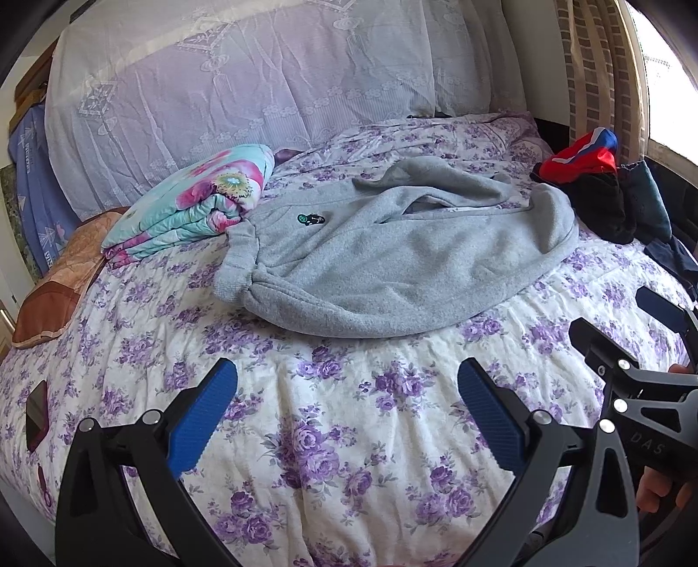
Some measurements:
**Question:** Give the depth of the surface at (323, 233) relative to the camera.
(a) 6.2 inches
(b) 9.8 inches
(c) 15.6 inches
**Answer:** (c) 15.6 inches

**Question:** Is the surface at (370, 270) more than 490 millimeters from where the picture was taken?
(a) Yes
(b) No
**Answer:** (b) No

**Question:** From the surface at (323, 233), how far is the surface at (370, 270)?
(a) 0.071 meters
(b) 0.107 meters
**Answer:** (b) 0.107 meters

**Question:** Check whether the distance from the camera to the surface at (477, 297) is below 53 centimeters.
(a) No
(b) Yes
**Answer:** (b) Yes

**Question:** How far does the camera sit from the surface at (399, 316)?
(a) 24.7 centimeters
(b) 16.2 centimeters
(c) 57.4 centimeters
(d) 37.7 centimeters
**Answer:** (a) 24.7 centimeters

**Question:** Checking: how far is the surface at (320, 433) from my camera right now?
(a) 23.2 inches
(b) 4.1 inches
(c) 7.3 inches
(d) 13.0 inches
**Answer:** (c) 7.3 inches

